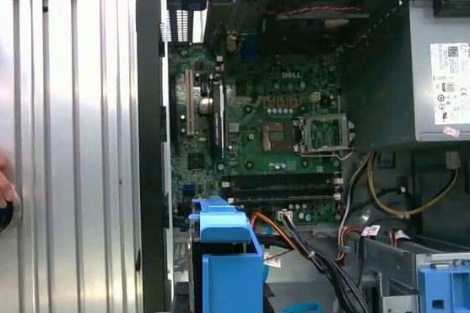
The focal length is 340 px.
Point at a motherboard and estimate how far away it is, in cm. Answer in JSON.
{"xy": [259, 126], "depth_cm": 45.1}
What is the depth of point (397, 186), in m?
0.464
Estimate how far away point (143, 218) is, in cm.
28.6
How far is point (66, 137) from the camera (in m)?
0.462
